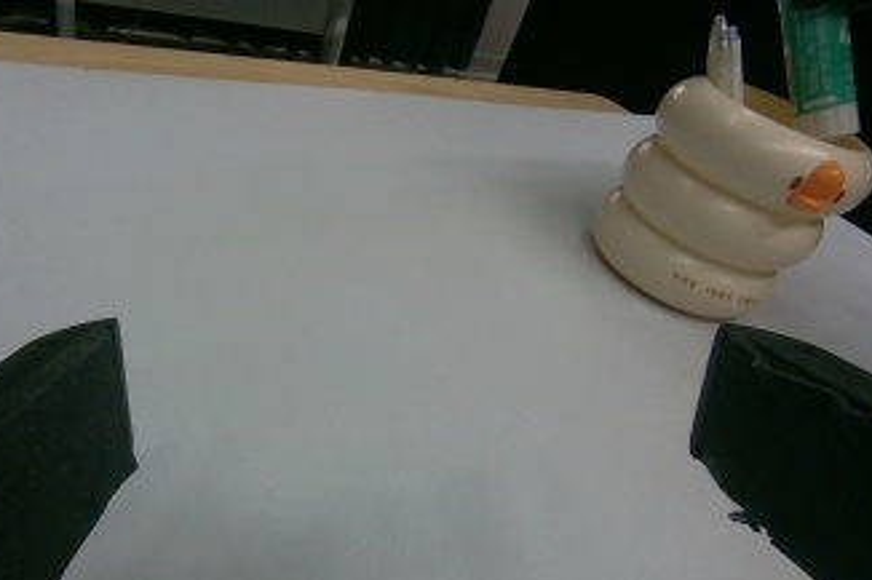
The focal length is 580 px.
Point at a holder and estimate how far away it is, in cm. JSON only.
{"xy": [731, 201], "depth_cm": 27.0}
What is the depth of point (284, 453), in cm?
17.5
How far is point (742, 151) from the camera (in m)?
0.26
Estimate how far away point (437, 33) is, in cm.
251.2
